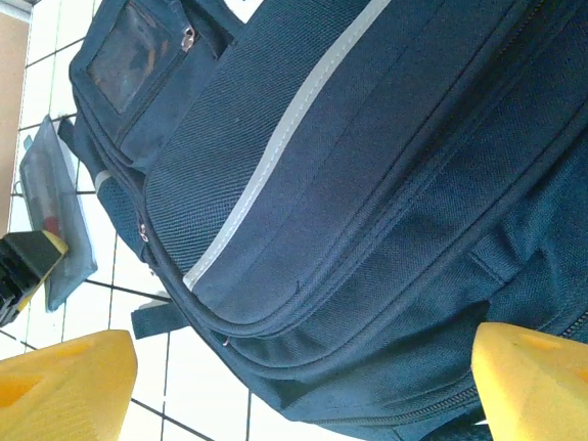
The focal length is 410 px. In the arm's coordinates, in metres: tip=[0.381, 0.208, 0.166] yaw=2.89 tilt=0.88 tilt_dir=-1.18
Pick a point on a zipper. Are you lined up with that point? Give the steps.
Zipper: pixel (467, 395)
Going straight down, the gripper lands at: (429, 317)
Error right in the image ≈ 0.010 m
Error up in the image ≈ -0.030 m
Image right, in the arm's axes = (cos(yaw), sin(yaw)) = (cos(2.89), sin(2.89)) = (-0.969, 0.249)
Image up, in the arm's axes = (-sin(yaw), cos(yaw)) = (-0.249, -0.969)
Move = error right × image right + error up × image up = 0.010 × (-0.969, 0.249) + (-0.030) × (-0.249, -0.969) = (-0.002, 0.032) m
Goal = tip + move = (0.381, 0.208) + (-0.002, 0.032) = (0.379, 0.240) m
Distance to move = √((-0.002)² + 0.032²) = 0.032 m
Lined up (within 0.02 m)? 0.032 ≥ 0.02, so no
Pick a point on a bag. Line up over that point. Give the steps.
Bag: pixel (365, 172)
Going straight down, the gripper lands at: (429, 317)
Error right in the image ≈ -0.012 m
Error up in the image ≈ 0.057 m
Image right, in the arm's axes = (cos(yaw), sin(yaw)) = (cos(2.89), sin(2.89)) = (-0.969, 0.249)
Image up, in the arm's axes = (-sin(yaw), cos(yaw)) = (-0.249, -0.969)
Move = error right × image right + error up × image up = -0.012 × (-0.969, 0.249) + 0.057 × (-0.249, -0.969) = (-0.003, -0.058) m
Goal = tip + move = (0.381, 0.208) + (-0.003, -0.058) = (0.378, 0.150) m
Distance to move = √((-0.003)² + (-0.058)²) = 0.058 m
Lined up to begin with (within 0.02 m)? 0.058 ≥ 0.02, so no
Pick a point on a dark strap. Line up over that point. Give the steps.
Dark strap: pixel (163, 318)
Going straight down, the gripper lands at: (429, 317)
Error right in the image ≈ -0.255 m
Error up in the image ≈ -0.015 m
Image right, in the arm's axes = (cos(yaw), sin(yaw)) = (cos(2.89), sin(2.89)) = (-0.969, 0.249)
Image up, in the arm's axes = (-sin(yaw), cos(yaw)) = (-0.249, -0.969)
Move = error right × image right + error up × image up = -0.255 × (-0.969, 0.249) + (-0.015) × (-0.249, -0.969) = (0.251, -0.049) m
Goal = tip + move = (0.381, 0.208) + (0.251, -0.049) = (0.632, 0.159) m
Distance to move = √(0.251² + (-0.049)²) = 0.256 m
Lined up to begin with (within 0.02 m)? 0.256 ≥ 0.02, so no
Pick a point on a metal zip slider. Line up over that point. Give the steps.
Metal zip slider: pixel (189, 32)
Going straight down, the gripper lands at: (429, 317)
Error right in the image ≈ -0.157 m
Error up in the image ≈ 0.194 m
Image right, in the arm's axes = (cos(yaw), sin(yaw)) = (cos(2.89), sin(2.89)) = (-0.969, 0.249)
Image up, in the arm's axes = (-sin(yaw), cos(yaw)) = (-0.249, -0.969)
Move = error right × image right + error up × image up = -0.157 × (-0.969, 0.249) + 0.194 × (-0.249, -0.969) = (0.104, -0.227) m
Goal = tip + move = (0.381, 0.208) + (0.104, -0.227) = (0.485, -0.019) m
Distance to move = √(0.104² + (-0.227)²) = 0.250 m
Lined up to begin with (within 0.02 m)? 0.250 ≥ 0.02, so no
